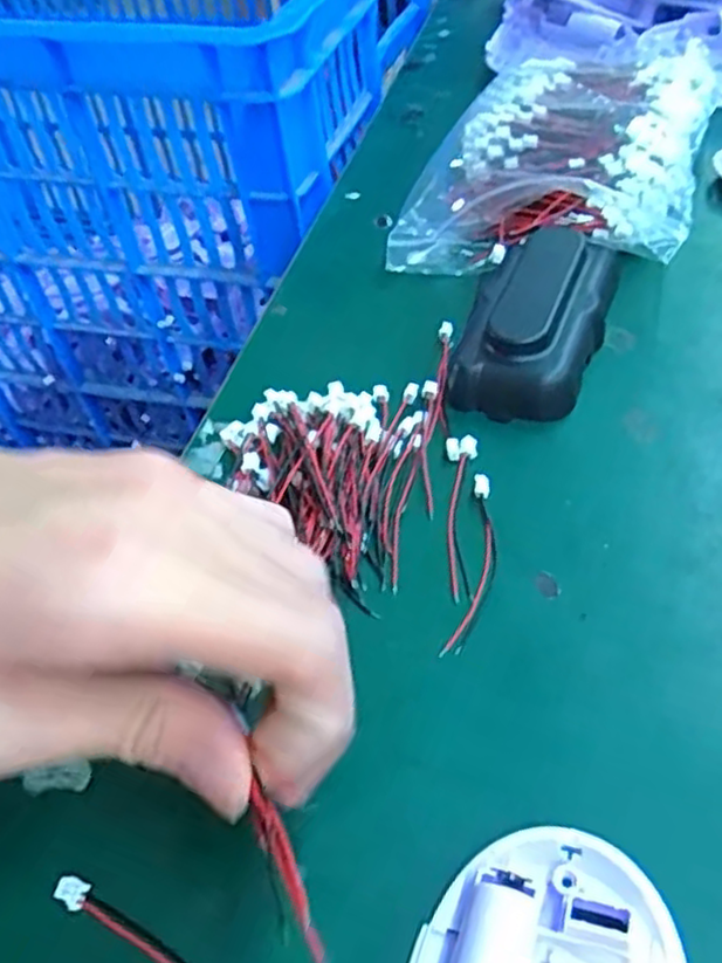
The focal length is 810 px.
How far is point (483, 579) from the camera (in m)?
0.26
